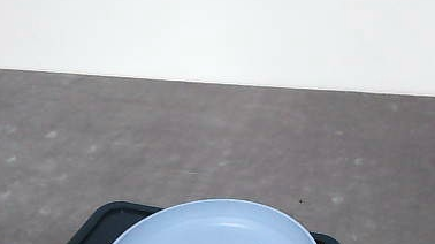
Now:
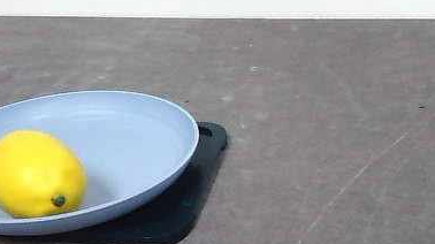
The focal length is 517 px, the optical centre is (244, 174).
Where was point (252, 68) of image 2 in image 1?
[357, 161]
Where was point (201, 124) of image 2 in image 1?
[318, 237]
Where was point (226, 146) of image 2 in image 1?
out of view
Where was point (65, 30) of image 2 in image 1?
[181, 100]
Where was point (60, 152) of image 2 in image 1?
out of view
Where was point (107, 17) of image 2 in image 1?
[217, 84]
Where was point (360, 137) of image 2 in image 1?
out of view
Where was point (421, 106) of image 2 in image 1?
out of view
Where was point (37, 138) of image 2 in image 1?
out of view
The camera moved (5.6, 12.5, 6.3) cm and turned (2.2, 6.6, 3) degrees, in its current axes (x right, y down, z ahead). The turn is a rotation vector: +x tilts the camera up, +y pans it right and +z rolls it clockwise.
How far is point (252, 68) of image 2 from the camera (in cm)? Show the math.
Same point in image 1: (357, 161)
Lens distortion: small
Without the rotation = (357, 161) rotated by (-2.2, -6.6, -3) degrees = (296, 177)
Parallax in y = 177 − 68 = 109 px
Pixels from centre = 177 − 174 = 3 px
Depth = (focal length × move down − pixels from centre × move ahead) / parallax = (517 × 12.5 − 3 × 6.3) / 109 = (6462.5 − 18.9) / 109 = 6443.6 / 109 = 59.1 cm
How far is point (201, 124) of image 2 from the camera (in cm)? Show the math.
Same point in image 1: (318, 237)
Lens distortion: small
Without the rotation = (318, 237) rotated by (-2.2, -6.6, -3) degrees = (262, 254)
Parallax in y = 254 − 124 = 130 px
Pixels from centre = 254 − 174 = 80 px
Depth = (focal length × move down − pixels from centre × move ahead) / parallax = (517 × 12.5 − 80 × 6.3) / 130 = (6462.5 − 504) / 130 = 5958.5 / 130 = 45.8 cm
